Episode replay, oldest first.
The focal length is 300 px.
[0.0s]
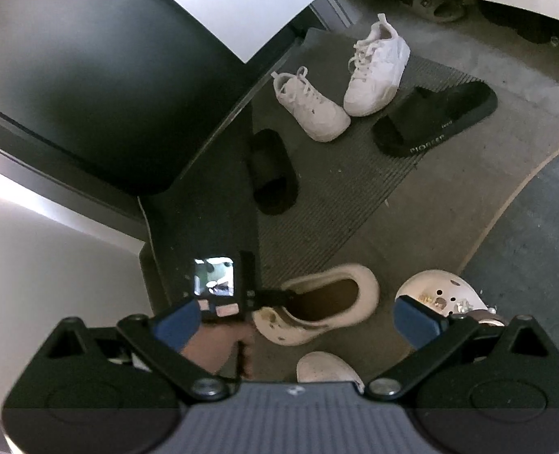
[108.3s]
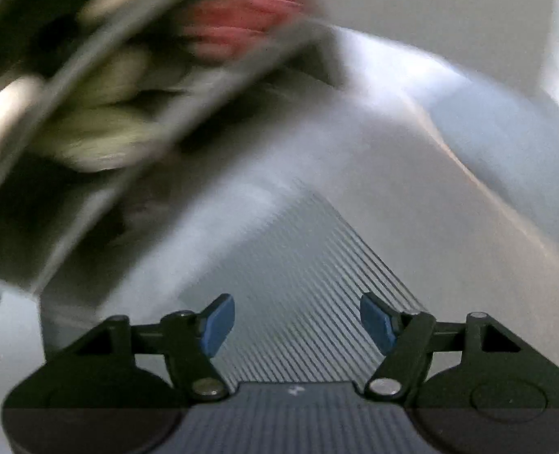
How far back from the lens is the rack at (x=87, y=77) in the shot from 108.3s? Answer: 34.2 centimetres
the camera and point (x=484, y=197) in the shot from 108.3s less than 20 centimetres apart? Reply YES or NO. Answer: NO
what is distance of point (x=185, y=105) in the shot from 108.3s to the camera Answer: 45.6 centimetres
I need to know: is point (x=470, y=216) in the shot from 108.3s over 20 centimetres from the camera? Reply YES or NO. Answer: YES
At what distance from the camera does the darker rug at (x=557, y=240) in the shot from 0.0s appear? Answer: 33.1 centimetres
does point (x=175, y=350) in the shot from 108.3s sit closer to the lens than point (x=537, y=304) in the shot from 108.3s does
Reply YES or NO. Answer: YES
